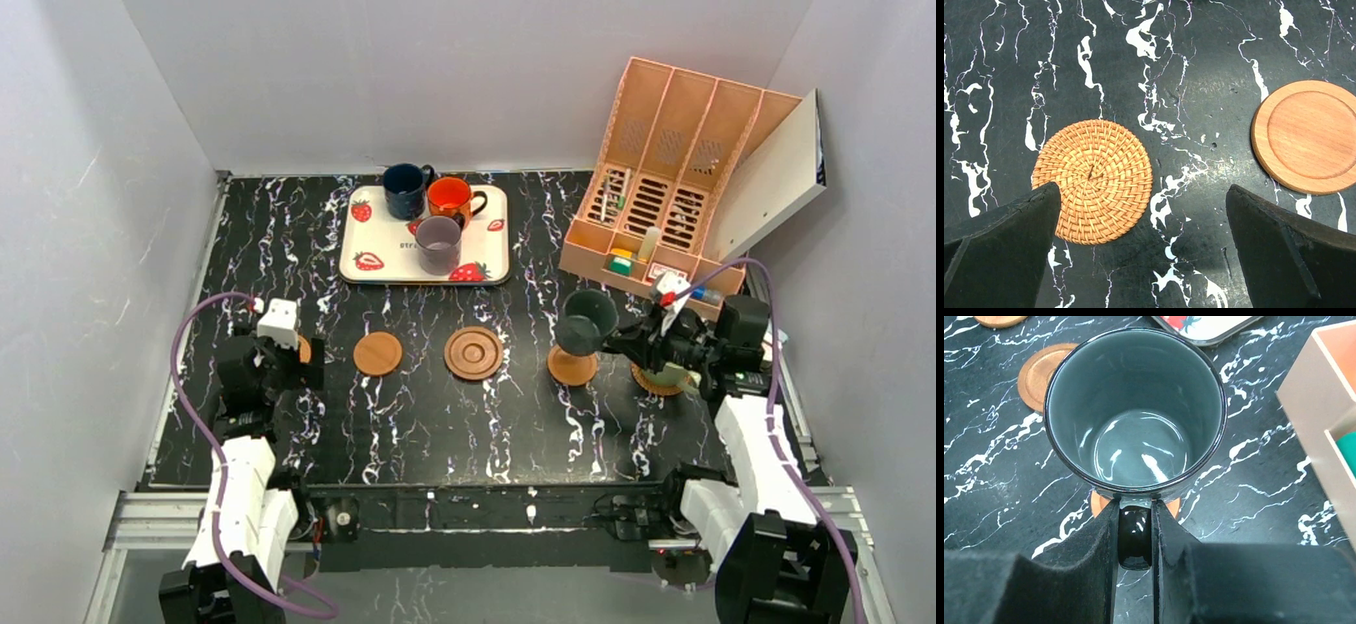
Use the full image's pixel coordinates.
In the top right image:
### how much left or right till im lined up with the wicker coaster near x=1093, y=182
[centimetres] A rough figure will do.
4 cm to the left

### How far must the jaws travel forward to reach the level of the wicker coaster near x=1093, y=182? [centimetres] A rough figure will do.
4 cm

